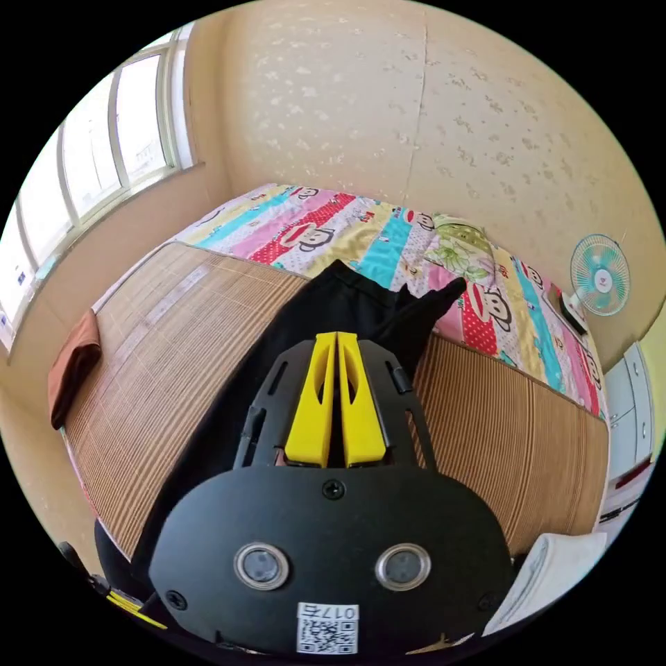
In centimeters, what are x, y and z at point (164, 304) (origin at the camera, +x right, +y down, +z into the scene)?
(-53.4, -11.0, 46.5)

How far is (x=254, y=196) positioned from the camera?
90.8cm

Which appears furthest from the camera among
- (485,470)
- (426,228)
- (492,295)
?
(426,228)

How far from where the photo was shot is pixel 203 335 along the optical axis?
40.9cm

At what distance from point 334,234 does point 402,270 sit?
0.289 metres

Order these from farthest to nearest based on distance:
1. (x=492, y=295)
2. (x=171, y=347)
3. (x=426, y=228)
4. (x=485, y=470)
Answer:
1. (x=426, y=228)
2. (x=492, y=295)
3. (x=171, y=347)
4. (x=485, y=470)

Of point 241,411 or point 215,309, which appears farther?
point 215,309

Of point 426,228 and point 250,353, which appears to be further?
point 426,228

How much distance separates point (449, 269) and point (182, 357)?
2.804 feet

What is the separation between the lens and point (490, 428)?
1.014ft

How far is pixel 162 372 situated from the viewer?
0.351 meters

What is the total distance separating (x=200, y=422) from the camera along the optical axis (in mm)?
302

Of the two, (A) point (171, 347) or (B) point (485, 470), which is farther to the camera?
(A) point (171, 347)

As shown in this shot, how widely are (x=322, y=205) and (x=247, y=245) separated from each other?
44.5 cm

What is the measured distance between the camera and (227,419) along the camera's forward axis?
0.310 metres

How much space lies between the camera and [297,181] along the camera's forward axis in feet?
3.197

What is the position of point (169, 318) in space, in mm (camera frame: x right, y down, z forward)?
(-471, -61, 436)

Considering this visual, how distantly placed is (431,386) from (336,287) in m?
0.319

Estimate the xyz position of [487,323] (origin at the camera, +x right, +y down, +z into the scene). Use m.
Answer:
(0.451, -0.046, 0.470)

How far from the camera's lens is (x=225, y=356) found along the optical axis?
38.2 centimetres

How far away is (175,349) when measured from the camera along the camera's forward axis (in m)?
0.386

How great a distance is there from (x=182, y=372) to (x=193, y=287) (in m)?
0.292

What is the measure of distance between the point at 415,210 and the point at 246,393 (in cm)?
110.4
